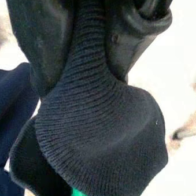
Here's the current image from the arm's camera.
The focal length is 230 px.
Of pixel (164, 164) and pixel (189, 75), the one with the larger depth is pixel (189, 75).
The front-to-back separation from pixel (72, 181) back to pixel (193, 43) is 72.0cm.
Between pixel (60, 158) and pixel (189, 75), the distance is 83.3cm.
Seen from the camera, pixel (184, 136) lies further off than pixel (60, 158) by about 80.5cm.
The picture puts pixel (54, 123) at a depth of 6.2cm.
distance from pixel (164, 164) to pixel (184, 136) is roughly 80.2cm
